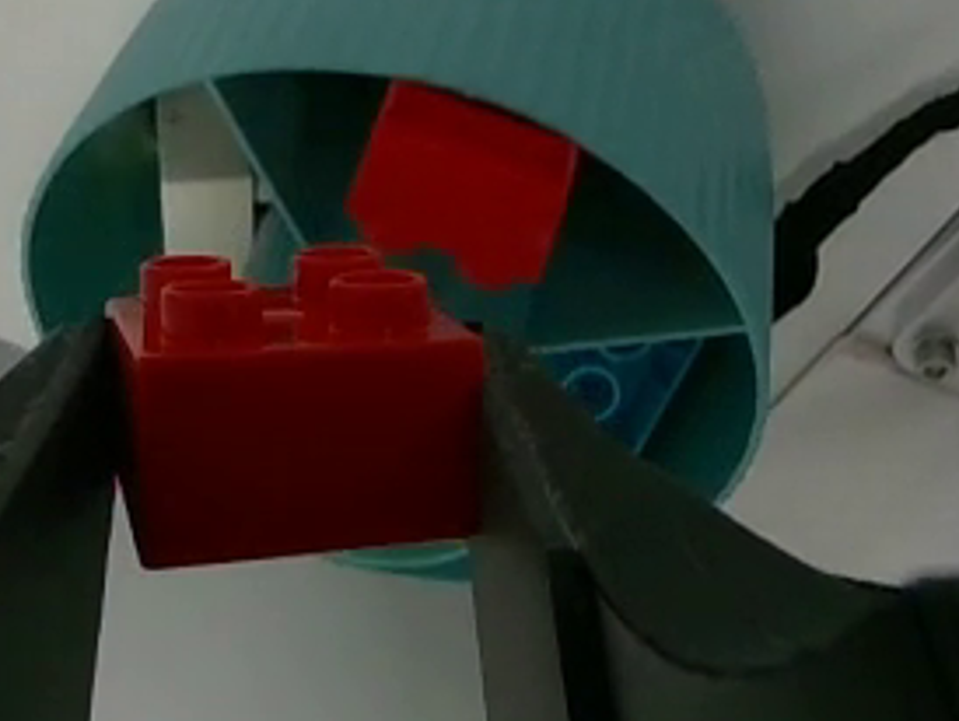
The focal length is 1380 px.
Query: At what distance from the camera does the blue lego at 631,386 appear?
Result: About 11.9 inches from the camera.
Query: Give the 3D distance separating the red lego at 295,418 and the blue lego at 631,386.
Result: 7.7 inches or so.
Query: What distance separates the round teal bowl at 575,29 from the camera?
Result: Somewhere near 9.4 inches.
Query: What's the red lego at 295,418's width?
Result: Roughly 1.2 inches.
